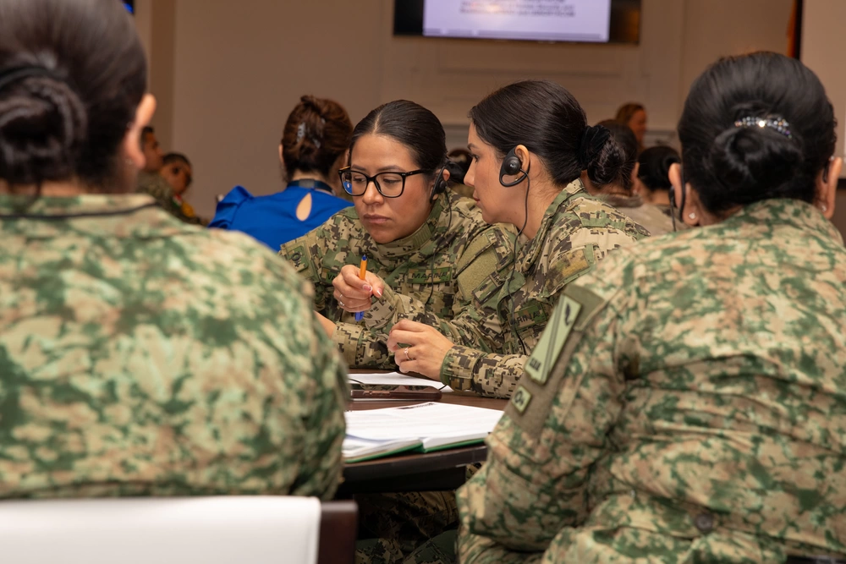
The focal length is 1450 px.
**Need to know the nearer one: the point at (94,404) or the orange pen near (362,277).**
The point at (94,404)

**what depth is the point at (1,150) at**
Approx. 1.72 m

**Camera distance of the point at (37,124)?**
Approx. 1.72 m

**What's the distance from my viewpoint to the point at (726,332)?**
Approx. 1.83 m

